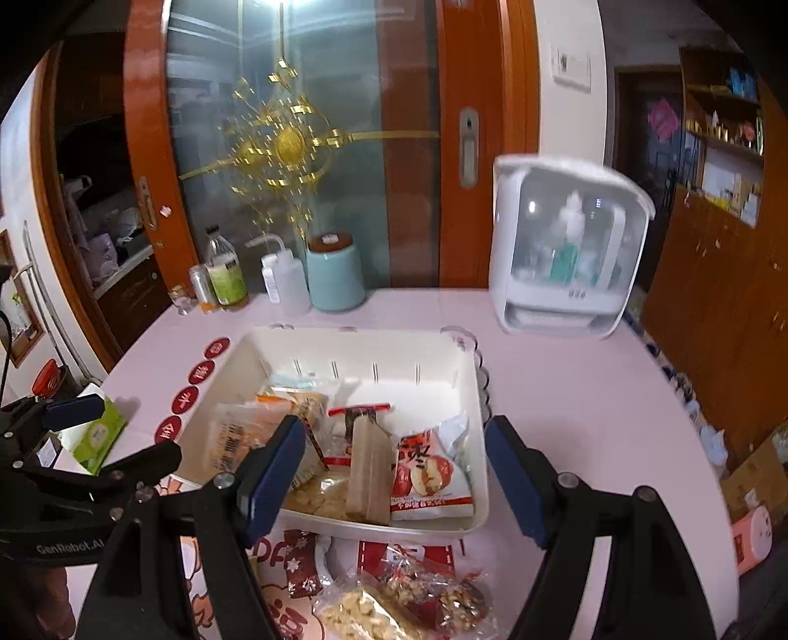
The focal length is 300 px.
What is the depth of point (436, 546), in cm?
24.7
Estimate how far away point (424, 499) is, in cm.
25.5
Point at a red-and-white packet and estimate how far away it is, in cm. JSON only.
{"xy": [431, 487], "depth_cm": 25.5}
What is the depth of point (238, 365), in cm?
37.0
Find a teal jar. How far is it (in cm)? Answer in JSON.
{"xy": [332, 254], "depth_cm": 51.2}
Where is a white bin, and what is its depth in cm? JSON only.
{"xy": [422, 372], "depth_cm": 41.2}
